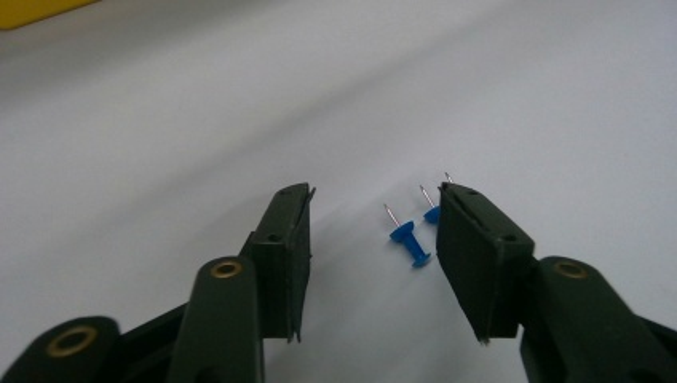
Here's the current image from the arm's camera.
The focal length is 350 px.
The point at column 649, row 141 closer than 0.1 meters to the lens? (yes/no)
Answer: No
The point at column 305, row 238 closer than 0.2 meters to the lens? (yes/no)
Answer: Yes
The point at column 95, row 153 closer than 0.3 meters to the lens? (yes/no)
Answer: Yes
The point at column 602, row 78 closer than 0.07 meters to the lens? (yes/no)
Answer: No
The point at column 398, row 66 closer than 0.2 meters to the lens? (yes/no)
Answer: Yes
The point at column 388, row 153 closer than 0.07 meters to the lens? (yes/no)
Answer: No
